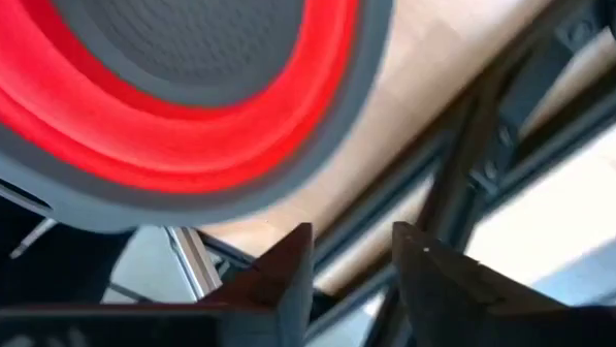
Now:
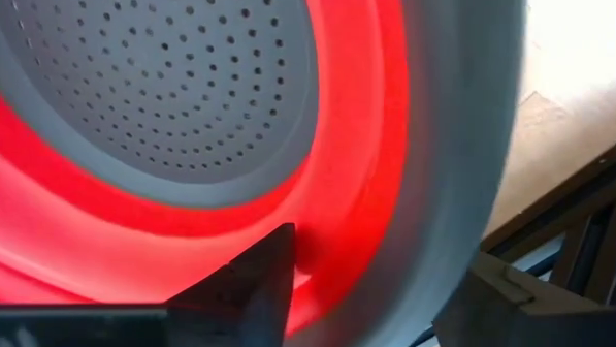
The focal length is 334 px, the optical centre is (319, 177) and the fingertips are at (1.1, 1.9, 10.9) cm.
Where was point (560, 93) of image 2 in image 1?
[454, 12]
